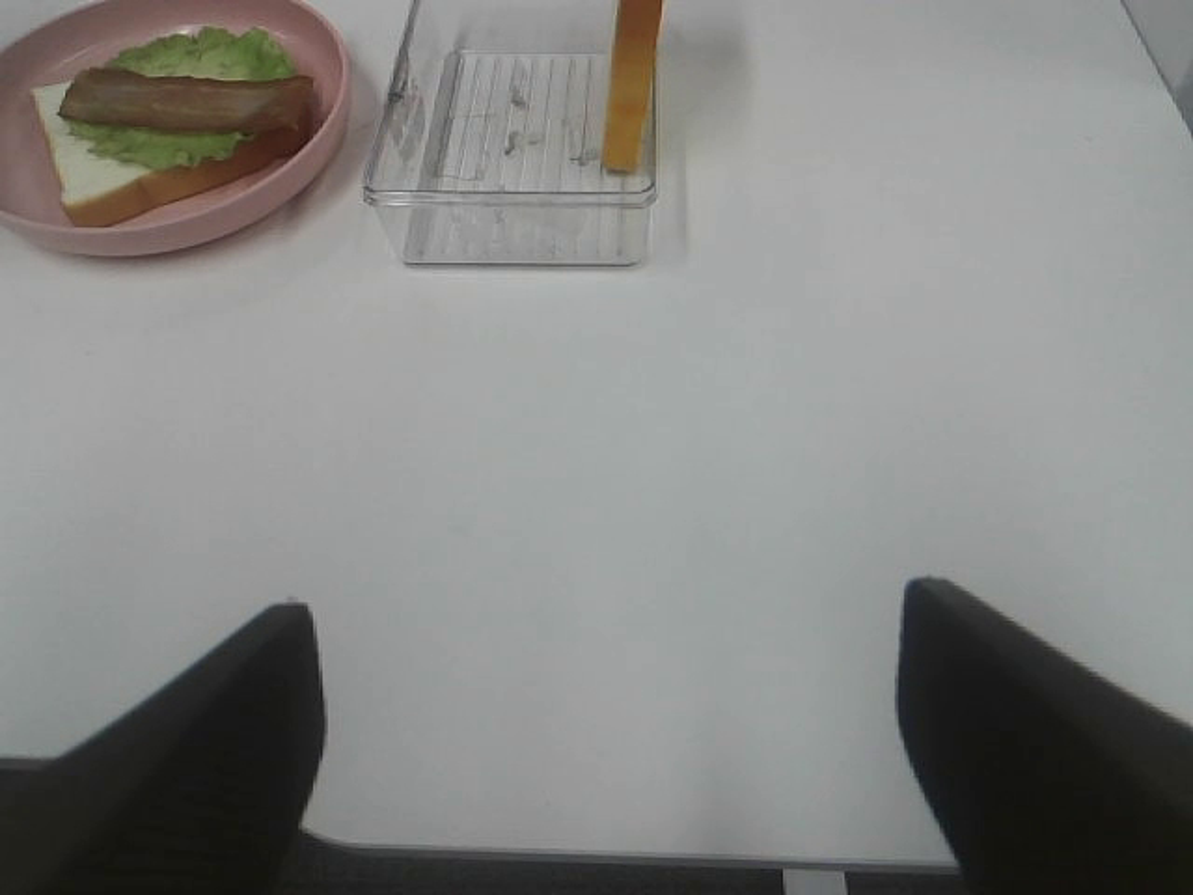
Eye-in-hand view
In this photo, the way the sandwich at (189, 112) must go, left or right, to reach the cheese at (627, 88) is right.
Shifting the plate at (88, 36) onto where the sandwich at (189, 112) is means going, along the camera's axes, 9.0cm to the right, 6.8cm down and 7.5cm back.
